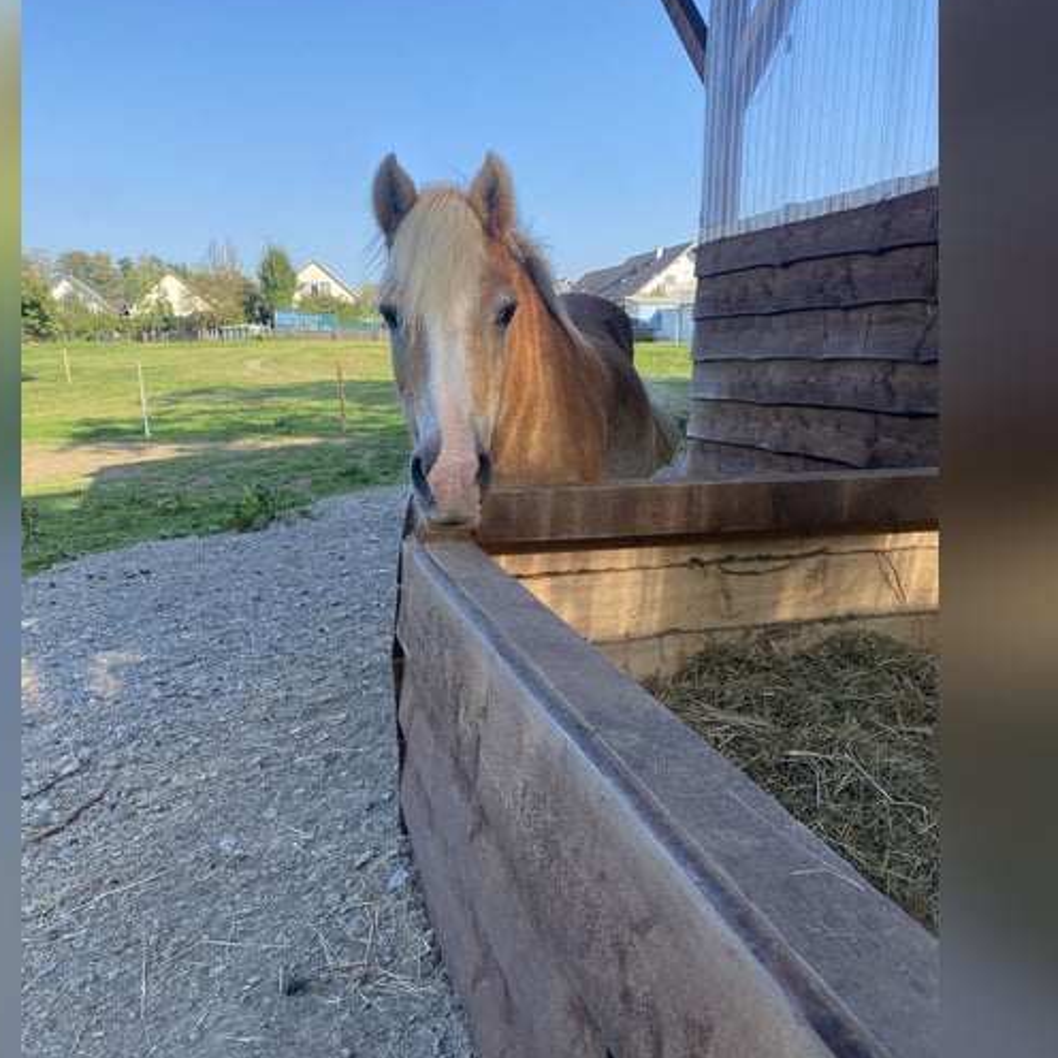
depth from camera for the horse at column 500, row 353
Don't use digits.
One hundred seventy-two centimetres
